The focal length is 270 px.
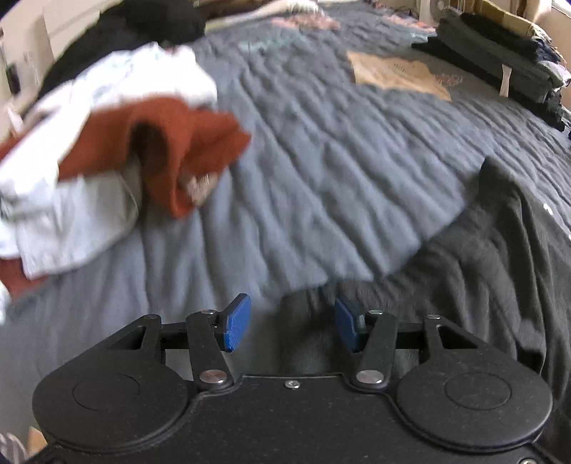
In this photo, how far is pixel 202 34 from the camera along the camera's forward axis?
62.7 cm

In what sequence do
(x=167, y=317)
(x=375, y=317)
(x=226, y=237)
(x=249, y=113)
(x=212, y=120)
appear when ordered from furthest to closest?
1. (x=249, y=113)
2. (x=212, y=120)
3. (x=226, y=237)
4. (x=167, y=317)
5. (x=375, y=317)

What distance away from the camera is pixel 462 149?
27.2 centimetres

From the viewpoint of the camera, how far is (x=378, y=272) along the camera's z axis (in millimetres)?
185

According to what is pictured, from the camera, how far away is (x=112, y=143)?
0.205m

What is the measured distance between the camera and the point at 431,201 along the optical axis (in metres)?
0.222

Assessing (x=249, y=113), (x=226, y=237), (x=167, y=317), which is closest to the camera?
(x=167, y=317)

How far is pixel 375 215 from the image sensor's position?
0.215 meters

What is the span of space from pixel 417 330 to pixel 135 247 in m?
0.220

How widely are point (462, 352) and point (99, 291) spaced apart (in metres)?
0.245

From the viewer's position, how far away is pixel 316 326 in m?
0.159

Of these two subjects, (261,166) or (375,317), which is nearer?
(375,317)

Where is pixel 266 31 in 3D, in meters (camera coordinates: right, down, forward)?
(-0.073, -0.583, 0.592)

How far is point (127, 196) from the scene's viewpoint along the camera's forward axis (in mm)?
220

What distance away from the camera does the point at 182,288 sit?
0.183 meters

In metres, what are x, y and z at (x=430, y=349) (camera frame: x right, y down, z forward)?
(0.039, 0.032, 0.063)

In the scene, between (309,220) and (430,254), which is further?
(309,220)

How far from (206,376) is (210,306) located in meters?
0.123

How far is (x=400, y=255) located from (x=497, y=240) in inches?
3.51

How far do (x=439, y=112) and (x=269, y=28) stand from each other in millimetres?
592

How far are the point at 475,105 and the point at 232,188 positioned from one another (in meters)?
0.431

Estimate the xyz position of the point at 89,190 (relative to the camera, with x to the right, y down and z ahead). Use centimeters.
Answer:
(-19.7, -4.5, 20.3)

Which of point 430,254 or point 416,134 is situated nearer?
point 430,254
